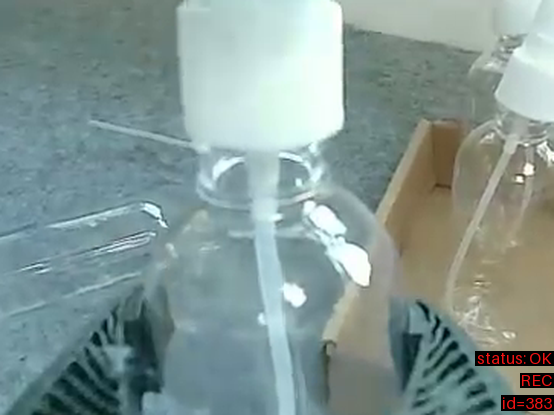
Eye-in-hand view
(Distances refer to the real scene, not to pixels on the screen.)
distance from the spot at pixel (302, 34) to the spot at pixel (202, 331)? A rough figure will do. 2 in.
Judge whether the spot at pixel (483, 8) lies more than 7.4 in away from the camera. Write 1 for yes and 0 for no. 1
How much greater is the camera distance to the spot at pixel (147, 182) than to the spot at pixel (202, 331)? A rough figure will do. 11 in.
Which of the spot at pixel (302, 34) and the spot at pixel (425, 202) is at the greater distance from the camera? The spot at pixel (425, 202).
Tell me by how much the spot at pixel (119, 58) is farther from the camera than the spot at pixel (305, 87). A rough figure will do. 16 in.
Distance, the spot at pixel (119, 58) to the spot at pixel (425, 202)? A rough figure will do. 10 in.
